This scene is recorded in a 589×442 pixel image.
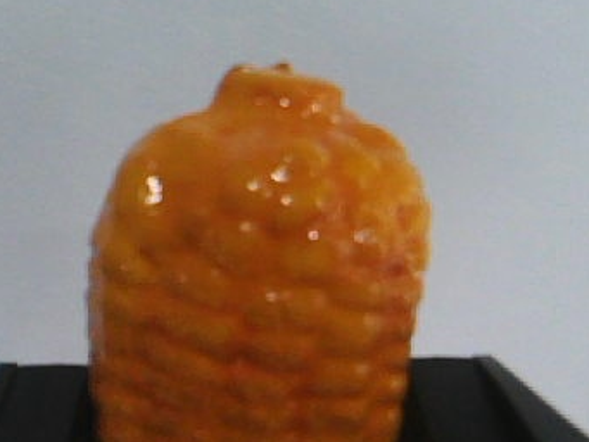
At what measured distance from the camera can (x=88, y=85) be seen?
0.203 meters

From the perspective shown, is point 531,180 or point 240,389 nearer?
point 240,389

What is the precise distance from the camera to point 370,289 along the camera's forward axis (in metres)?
0.098

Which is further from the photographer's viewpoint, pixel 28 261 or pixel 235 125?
pixel 28 261

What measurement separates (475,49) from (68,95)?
101 mm

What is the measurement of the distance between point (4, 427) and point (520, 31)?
0.539 feet

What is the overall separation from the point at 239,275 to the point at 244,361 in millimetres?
10

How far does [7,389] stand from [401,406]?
48mm

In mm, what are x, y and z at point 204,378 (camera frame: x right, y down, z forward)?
(-10, 18, 97)

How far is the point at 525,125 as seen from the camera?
0.707 ft

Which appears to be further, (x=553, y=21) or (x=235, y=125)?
(x=553, y=21)

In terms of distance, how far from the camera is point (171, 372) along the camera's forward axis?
97 mm

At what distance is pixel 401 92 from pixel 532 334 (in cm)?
6.8

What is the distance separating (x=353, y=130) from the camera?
10.5 centimetres

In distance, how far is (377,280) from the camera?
9.9cm

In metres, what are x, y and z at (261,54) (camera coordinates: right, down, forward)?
(-0.008, -0.041, 0.207)

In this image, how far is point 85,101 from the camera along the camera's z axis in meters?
0.203

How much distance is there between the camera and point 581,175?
21.8 centimetres

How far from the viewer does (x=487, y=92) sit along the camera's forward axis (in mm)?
214

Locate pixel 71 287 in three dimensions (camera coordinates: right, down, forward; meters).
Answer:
(-0.054, 0.016, 0.205)

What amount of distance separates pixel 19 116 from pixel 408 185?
9.5cm
